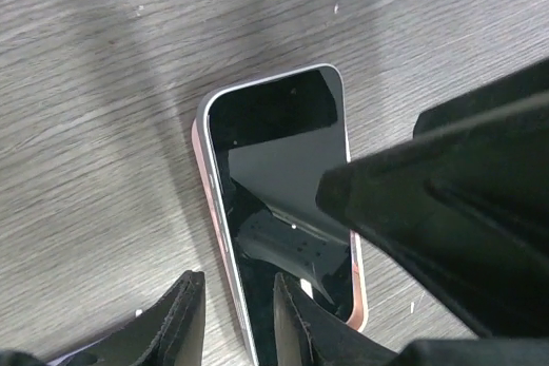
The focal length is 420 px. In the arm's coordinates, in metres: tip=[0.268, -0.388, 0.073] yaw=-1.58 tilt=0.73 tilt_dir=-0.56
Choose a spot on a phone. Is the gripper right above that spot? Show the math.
Phone: at (271, 133)
Where the gripper would land: (188, 240)
Error right in the picture: about 0.030 m
Error up in the picture: about 0.050 m
Picture right, in the arm's axes = (cos(yaw), sin(yaw)) = (cos(-1.58), sin(-1.58)) = (-0.009, -1.000)
Picture up, in the arm's axes = (-sin(yaw), cos(yaw)) = (1.000, -0.009)
Move = error right * picture right + error up * picture up = 0.030 * (-0.009, -1.000) + 0.050 * (1.000, -0.009) = (0.050, -0.030) m
Target = tip + move = (0.268, -0.388) + (0.050, -0.030) = (0.318, -0.418) m
Distance to move = sqrt(0.050^2 + (-0.030)^2) = 0.058 m
Lined up (within 0.02 m)? 0.058 >= 0.02, so no
